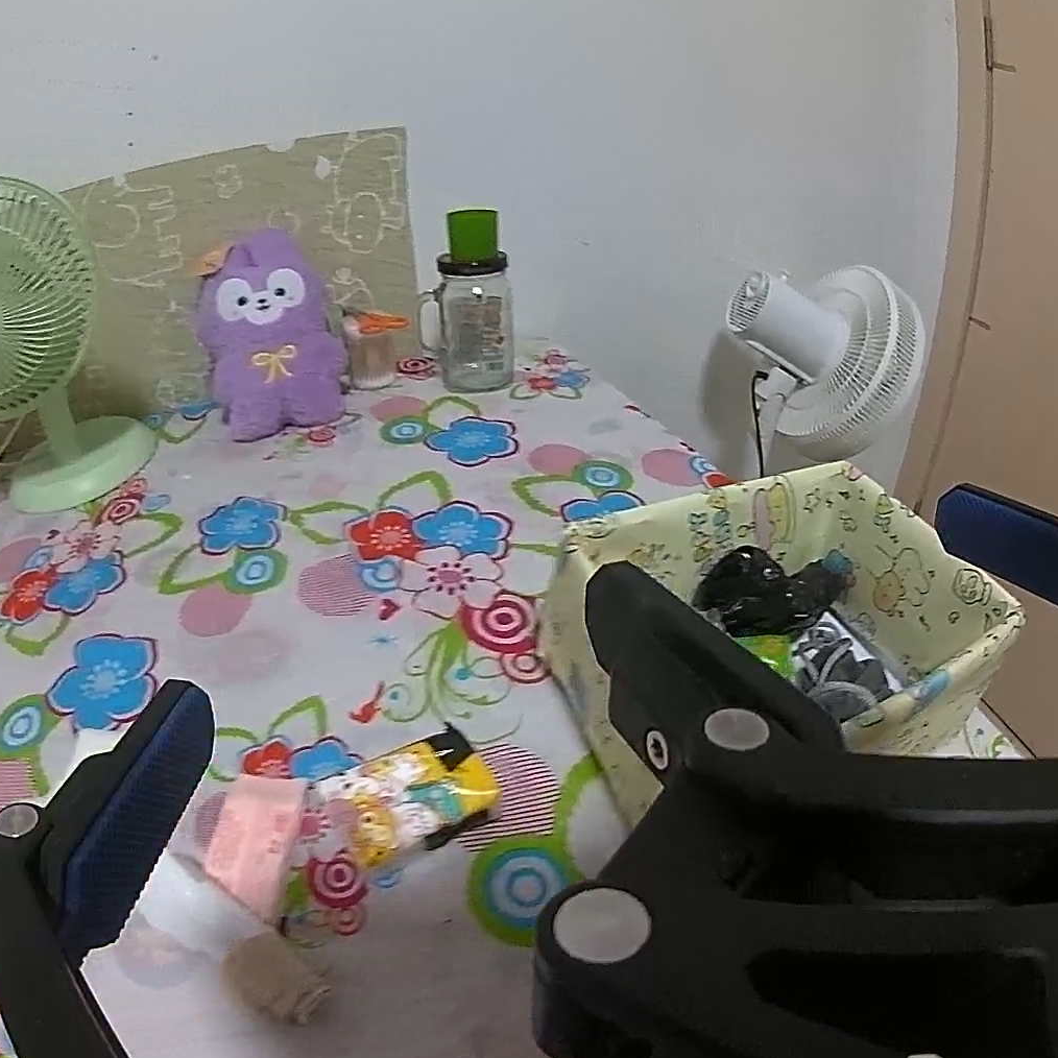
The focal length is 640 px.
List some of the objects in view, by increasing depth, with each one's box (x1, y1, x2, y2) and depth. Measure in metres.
1. yellow snack package: [313, 727, 500, 870], 0.264 m
2. purple plush toy: [196, 229, 346, 441], 0.587 m
3. glass jar: [419, 253, 514, 392], 0.638 m
4. white fan: [726, 265, 927, 461], 0.713 m

